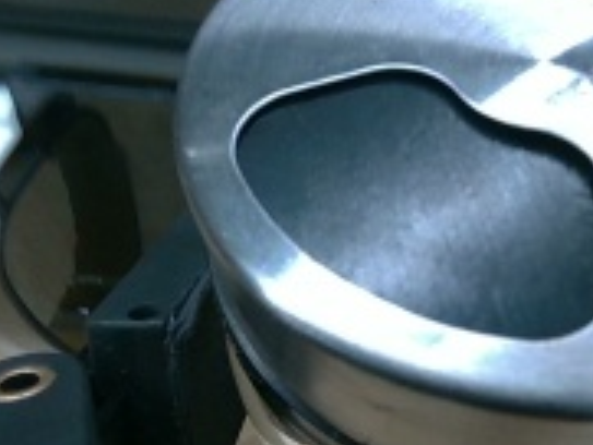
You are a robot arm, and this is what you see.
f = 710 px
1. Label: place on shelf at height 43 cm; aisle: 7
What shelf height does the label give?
The label gives a shelf height of 43 cm.
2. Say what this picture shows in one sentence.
It is a close-up of a shiny, round metal object with a curvy opening in its top, next to some dark blocky parts.
3. What depth would a depth sensor at the camera report for the spot at pixel (37,279)? Report lengths in m. Number only.
0.115
4. Is the spot at pixel (50,341) more in the foreground than the spot at pixel (571,211)? Yes or no?
No.
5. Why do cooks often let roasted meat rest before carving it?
Resting helps the meat keep more of its juices when it is cut.
6. Give the range difference of the spot at pixel (31,53) relative to the spot at pixel (283,73). Report lengths in m. Number only.
0.052
7. Hey, which is nearer the camera, the point near (545,240) or the spot at pixel (50,299)?
point near (545,240)
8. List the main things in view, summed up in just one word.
Metalware
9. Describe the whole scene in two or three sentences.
A round, brushed-metal object with a rounded, irregular opening in its top fills much of the view. Dark blocky parts with holes sit at the lower left, and the background is dim and blurry.
